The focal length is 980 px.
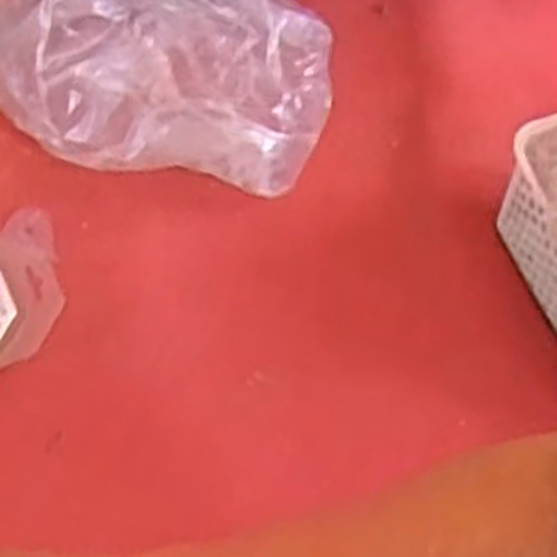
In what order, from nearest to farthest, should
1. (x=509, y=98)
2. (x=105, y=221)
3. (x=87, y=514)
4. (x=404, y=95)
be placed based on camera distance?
(x=87, y=514), (x=105, y=221), (x=404, y=95), (x=509, y=98)

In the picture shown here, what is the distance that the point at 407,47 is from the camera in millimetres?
860

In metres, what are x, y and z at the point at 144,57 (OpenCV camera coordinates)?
(-0.105, -0.173, 0.752)

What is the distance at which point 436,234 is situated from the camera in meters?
0.756

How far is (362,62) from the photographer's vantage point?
0.821m

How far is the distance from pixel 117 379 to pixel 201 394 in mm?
56

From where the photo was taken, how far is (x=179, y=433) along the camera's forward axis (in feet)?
2.102

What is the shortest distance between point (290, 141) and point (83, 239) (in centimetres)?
16.6

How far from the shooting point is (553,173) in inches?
26.89

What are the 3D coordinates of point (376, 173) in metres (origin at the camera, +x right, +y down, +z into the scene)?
(0.076, -0.082, 0.768)

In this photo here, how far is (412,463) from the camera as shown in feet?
2.153

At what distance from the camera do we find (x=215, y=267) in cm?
68.0

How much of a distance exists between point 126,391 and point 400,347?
189 mm

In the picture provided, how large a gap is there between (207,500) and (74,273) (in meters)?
0.176

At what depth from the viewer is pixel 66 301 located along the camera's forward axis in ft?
2.153

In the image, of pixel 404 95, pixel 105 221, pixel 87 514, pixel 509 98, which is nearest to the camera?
pixel 87 514

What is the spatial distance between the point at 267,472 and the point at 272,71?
30.1 cm

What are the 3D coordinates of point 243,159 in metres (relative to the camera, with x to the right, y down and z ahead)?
(-0.025, -0.087, 0.713)

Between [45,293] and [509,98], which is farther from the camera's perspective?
[509,98]

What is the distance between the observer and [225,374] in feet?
2.137

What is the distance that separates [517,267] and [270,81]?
0.754ft

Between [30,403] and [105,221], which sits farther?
[105,221]

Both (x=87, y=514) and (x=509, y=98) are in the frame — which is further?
(x=509, y=98)
